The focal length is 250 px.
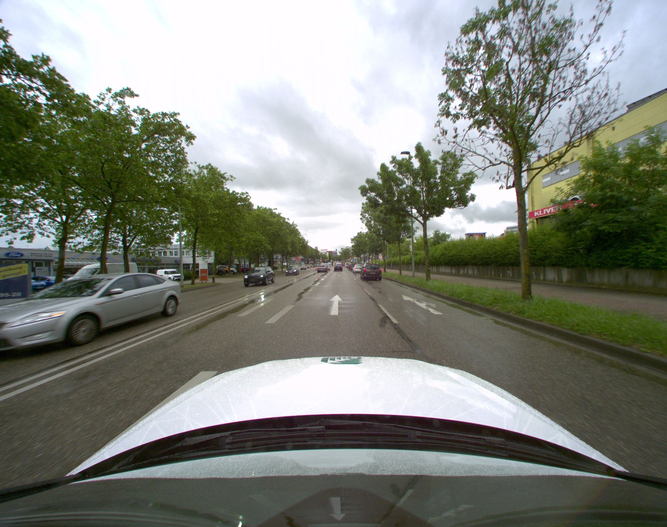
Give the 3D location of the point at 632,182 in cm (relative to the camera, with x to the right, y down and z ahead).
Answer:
(1123, -300, 953)

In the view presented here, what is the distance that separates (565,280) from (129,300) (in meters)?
18.0

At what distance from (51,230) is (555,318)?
2995cm

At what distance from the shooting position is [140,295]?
6.78 meters

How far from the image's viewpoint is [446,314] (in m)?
7.48

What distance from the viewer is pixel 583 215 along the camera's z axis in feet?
32.4

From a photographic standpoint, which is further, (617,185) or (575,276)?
(575,276)

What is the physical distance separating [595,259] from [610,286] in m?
1.22

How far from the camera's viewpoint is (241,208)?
22914 millimetres

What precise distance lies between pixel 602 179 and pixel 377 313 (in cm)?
1100

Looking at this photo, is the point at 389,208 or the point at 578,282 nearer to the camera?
the point at 578,282

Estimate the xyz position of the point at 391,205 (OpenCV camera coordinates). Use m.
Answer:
(3.50, -3.66, 16.34)

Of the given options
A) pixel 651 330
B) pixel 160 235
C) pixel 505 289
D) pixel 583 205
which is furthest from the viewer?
pixel 160 235

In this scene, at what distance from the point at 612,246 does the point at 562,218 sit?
213 centimetres

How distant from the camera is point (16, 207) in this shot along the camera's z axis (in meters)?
14.6

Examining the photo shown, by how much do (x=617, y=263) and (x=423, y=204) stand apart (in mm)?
9138

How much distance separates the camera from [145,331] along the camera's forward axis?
6132mm

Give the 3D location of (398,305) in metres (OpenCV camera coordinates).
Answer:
(2.20, 1.58, 9.16)

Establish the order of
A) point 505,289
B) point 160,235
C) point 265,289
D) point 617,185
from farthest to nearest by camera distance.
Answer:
point 160,235, point 265,289, point 617,185, point 505,289

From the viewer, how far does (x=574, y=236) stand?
11.0 metres

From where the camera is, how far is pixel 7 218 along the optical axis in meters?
17.4

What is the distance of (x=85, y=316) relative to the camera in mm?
5437
